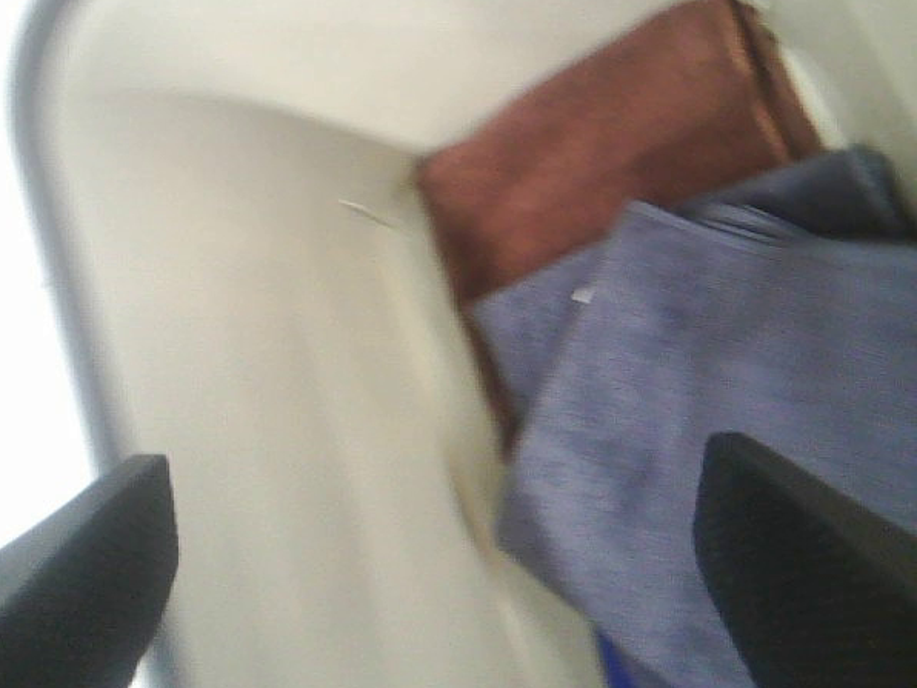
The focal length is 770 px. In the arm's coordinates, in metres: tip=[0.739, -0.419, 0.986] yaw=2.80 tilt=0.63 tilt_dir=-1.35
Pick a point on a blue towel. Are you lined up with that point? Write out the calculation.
Blue towel: pixel (700, 359)
Spot straight below the gripper: (590, 454)
Gap right in the picture ≈ 0.042 m
Gap up in the picture ≈ 0.035 m
Picture right, in the arm's axes = (cos(yaw), sin(yaw)) = (cos(2.80), sin(2.80)) = (-0.942, 0.335)
Picture up, in the arm's axes = (-sin(yaw), cos(yaw)) = (-0.335, -0.942)
Move = gap right · picture right + gap up · picture up = 0.042 · (-0.942, 0.335) + 0.035 · (-0.335, -0.942) = (-0.051, -0.019) m
Goal = tip + move = (0.739, -0.419) + (-0.051, -0.019) = (0.688, -0.438) m
Distance to move = √((-0.051)² + (-0.019)²) = 0.054 m
Lined up (within 0.02 m)? 0.054 ≥ 0.02, so no
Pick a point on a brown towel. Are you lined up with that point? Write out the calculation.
Brown towel: pixel (608, 142)
Spot straight below the gripper: (590, 454)
Gap right in the picture ≈ 0.009 m
Gap up in the picture ≈ 0.130 m
Picture right, in the arm's axes = (cos(yaw), sin(yaw)) = (cos(2.80), sin(2.80)) = (-0.942, 0.335)
Picture up, in the arm's axes = (-sin(yaw), cos(yaw)) = (-0.335, -0.942)
Move = gap right · picture right + gap up · picture up = 0.009 · (-0.942, 0.335) + 0.130 · (-0.335, -0.942) = (-0.052, -0.119) m
Goal = tip + move = (0.739, -0.419) + (-0.052, -0.119) = (0.687, -0.538) m
Distance to move = √((-0.052)² + (-0.119)²) = 0.130 m
Lined up (within 0.02 m)? 0.130 ≥ 0.02, so no
